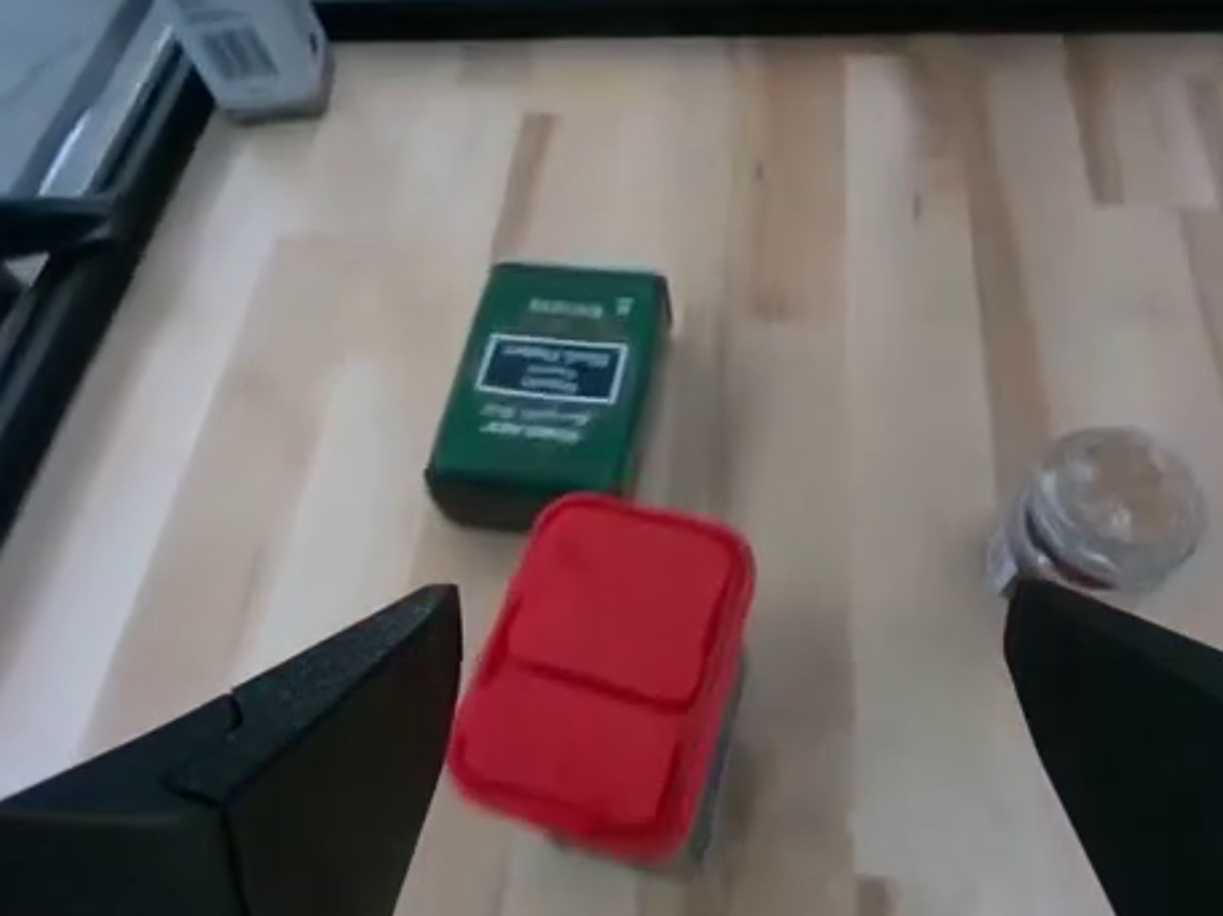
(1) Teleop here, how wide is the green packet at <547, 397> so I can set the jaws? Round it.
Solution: Best guess: 0.06 metres.
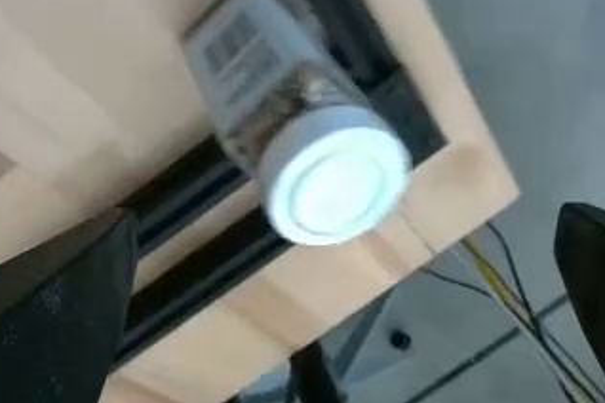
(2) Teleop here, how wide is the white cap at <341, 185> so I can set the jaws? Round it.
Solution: Best guess: 0.04 metres.
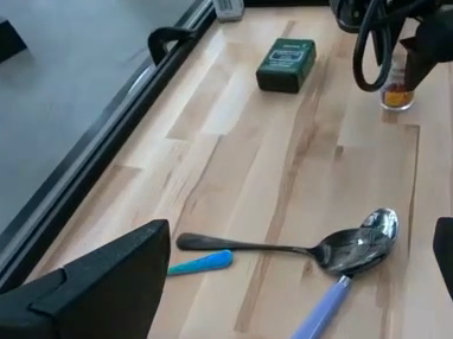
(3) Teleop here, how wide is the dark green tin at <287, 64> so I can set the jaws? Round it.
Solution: Best guess: 0.07 metres.
